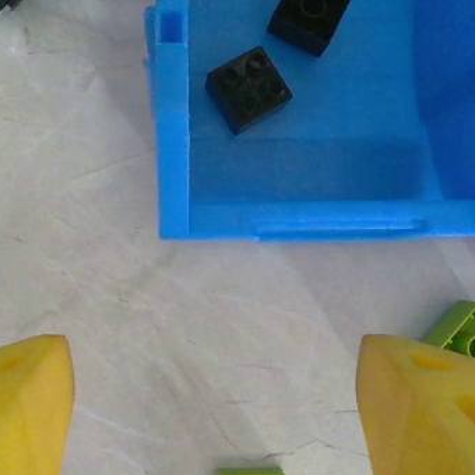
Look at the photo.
Operator: To close the horizontal gap between the green lego at (467, 330) and the gripper by moving only the gripper, should it be shifted left or right?
[a] right
[b] left
Robot: [a] right
Operator: Would cropping away the right half of the photo leave the part of the container at (464, 101) in it?
[a] yes
[b] no
Robot: [b] no
Operator: Should a centred tool travel towards or away from the left side of the frame to grab the container at (464, 101)?
[a] away from
[b] towards
Robot: [a] away from
